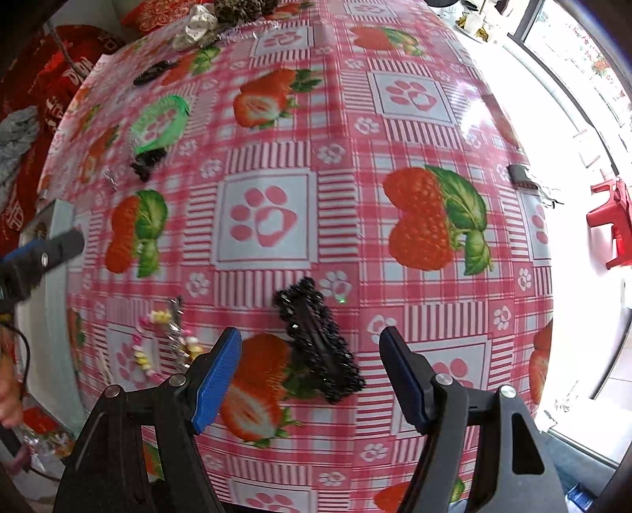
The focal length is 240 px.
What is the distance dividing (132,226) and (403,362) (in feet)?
0.759

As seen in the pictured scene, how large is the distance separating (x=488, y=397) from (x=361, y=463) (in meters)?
0.123

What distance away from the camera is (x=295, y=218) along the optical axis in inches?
6.30

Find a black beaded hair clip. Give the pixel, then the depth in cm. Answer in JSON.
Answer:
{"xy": [320, 344], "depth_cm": 13.9}

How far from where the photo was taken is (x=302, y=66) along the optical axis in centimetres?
18.1

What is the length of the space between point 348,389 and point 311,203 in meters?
0.124

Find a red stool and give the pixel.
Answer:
(611, 221)

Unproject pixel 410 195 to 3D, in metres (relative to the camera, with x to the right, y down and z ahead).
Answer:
(0.071, -0.051, 0.154)

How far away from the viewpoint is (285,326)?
0.151 metres

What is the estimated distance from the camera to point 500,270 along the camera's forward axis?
141 millimetres

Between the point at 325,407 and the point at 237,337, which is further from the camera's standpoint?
the point at 325,407

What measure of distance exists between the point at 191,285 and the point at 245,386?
3.22 inches

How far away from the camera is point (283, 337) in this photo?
150mm

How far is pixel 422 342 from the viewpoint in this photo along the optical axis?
0.142 m

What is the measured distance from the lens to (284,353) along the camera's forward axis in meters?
0.149

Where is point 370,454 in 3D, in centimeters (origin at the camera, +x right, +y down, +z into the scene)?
(4.4, 13.4, 13.4)

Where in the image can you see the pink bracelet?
[157, 346]

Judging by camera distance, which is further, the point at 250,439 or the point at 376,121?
the point at 376,121

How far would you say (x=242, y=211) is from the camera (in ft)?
0.541

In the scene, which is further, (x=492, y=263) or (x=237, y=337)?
(x=492, y=263)
